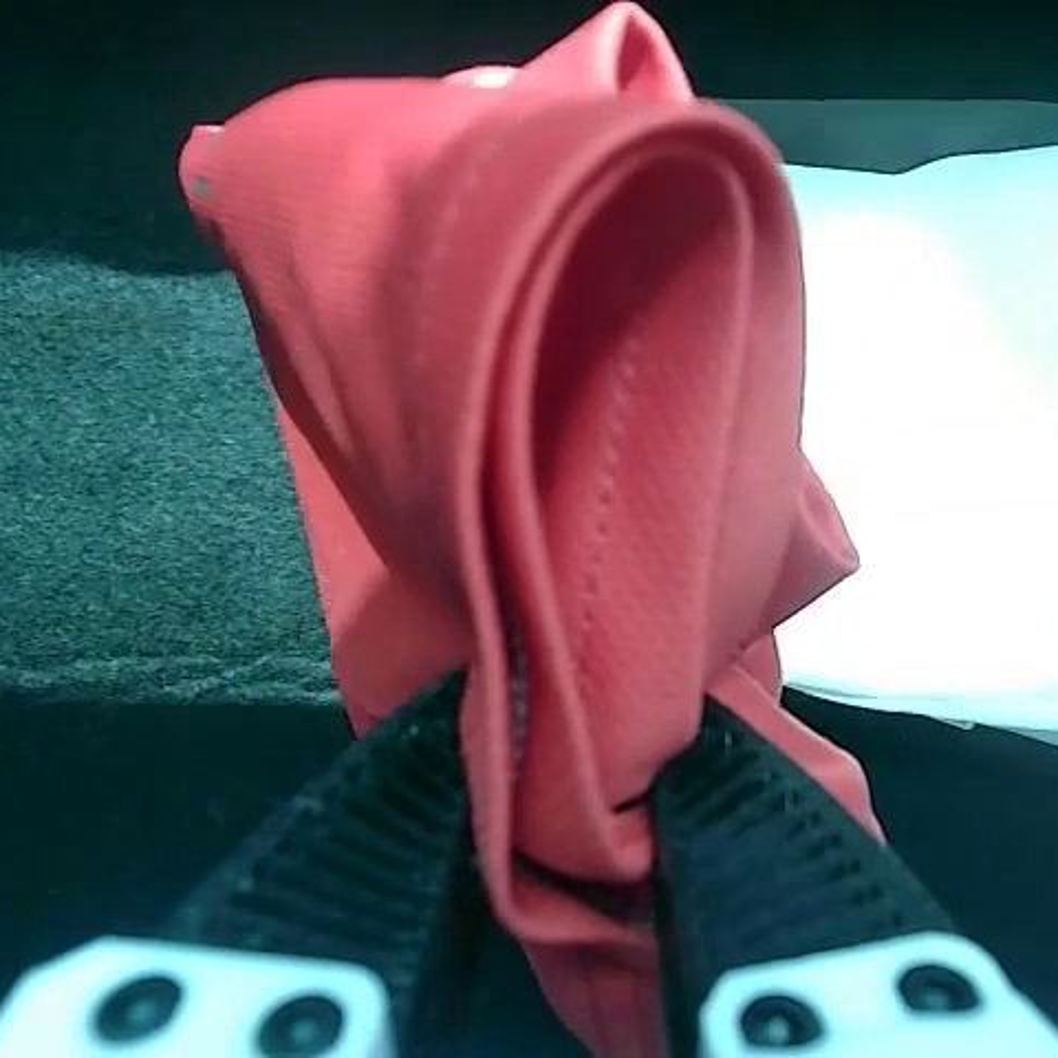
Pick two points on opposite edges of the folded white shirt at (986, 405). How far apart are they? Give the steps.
True size ≈ 15.9 cm
Opposite edges: (986, 155), (986, 721)
Size in the image = 721 - 155 = 566 px
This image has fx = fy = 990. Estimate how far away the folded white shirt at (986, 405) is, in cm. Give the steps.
Distance = focal length · true size / size in the image = 990 · 15.9 / 566 = 27.8 cm
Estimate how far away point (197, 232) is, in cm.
26.0
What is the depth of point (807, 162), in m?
0.28
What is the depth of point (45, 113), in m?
0.26
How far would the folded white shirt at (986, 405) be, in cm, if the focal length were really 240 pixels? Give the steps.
Distance = focal length · true size / size in the image = 240 · 15.9 / 566 = 6.7 cm
